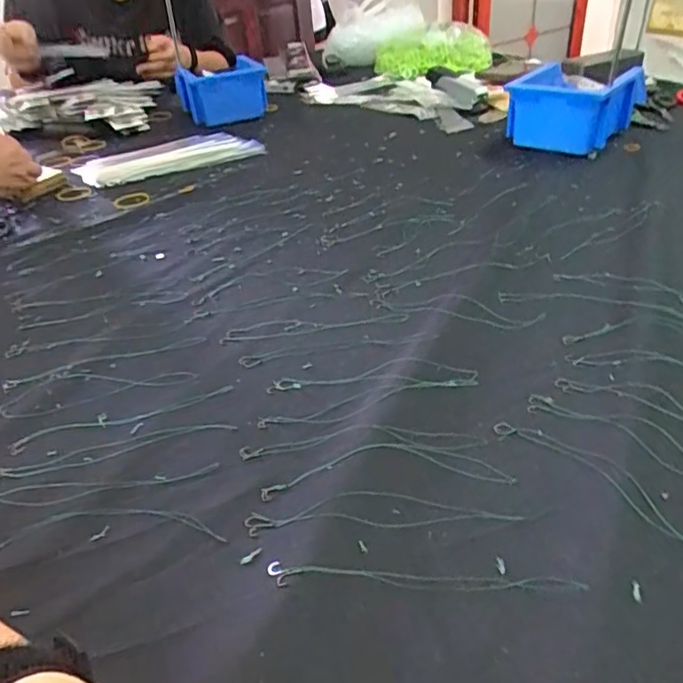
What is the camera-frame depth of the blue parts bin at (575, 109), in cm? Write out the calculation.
Edges: (506, 89), (646, 95)
True size across the line of sight: about 18.2 cm
Size in the image = sqrt((646 - 506)^2 + (95 - 89)^2) = 140 px
Focal length: about 590 px
Depth = focal length * true size / size in the image = 590 * 18.2 / 140 = 76.7 cm
